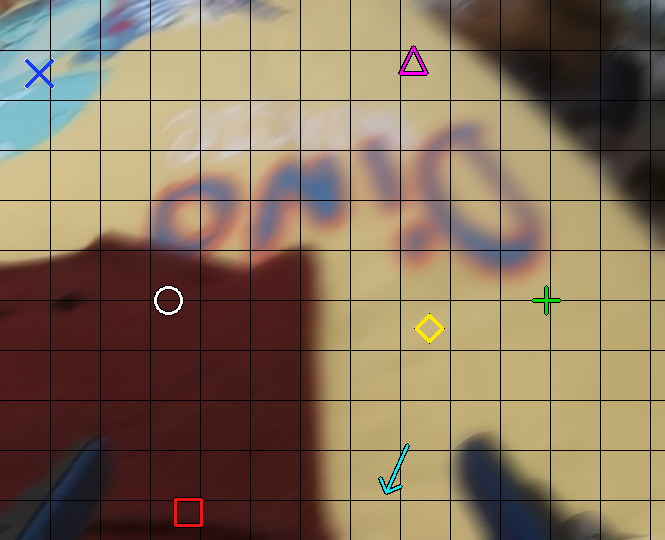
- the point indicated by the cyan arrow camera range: 8.1 in
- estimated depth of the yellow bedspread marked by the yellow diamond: 11.0 in
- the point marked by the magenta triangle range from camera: 25.6 in
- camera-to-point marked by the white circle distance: 10.1 in
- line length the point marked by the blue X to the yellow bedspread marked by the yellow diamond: 34.7 in
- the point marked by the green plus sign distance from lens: 12.1 in
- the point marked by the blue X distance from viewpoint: 25.0 in
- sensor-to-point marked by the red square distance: 6.9 in
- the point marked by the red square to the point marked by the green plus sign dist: 11.7 in
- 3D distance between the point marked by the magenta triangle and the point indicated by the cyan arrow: 26.4 in
